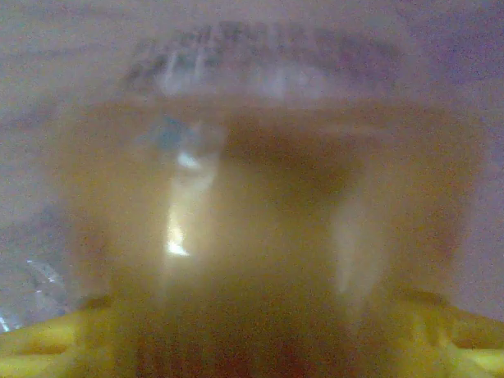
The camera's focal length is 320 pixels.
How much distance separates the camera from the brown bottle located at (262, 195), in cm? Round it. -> Depth: 13 centimetres.
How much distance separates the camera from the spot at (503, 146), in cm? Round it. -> Depth: 21 centimetres.
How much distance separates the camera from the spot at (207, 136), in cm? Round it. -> Depth: 14 centimetres.
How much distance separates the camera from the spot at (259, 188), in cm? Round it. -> Depth: 13 centimetres.
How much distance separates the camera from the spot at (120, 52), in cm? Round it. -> Depth: 15 centimetres.
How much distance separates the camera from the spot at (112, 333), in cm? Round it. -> Depth: 7 centimetres.
